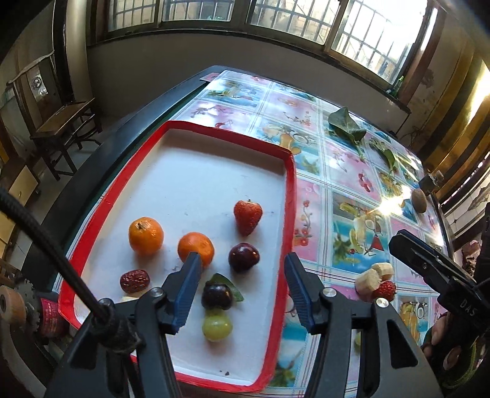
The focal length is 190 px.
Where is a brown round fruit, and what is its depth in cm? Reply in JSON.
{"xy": [244, 256], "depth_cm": 16.7}
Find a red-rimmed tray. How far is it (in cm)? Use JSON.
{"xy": [186, 178], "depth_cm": 22.9}
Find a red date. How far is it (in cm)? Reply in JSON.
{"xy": [135, 281], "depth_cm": 13.7}
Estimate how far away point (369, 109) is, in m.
0.977
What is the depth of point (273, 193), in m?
0.243
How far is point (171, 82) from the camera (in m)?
1.110
